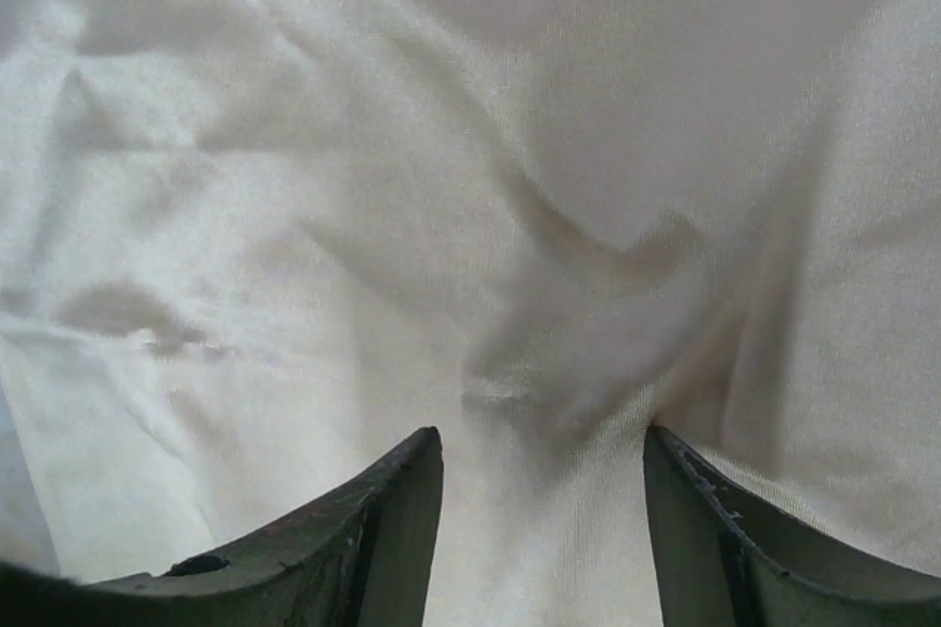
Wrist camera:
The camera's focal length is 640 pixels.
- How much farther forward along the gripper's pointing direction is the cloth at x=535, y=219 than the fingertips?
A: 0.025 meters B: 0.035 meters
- B
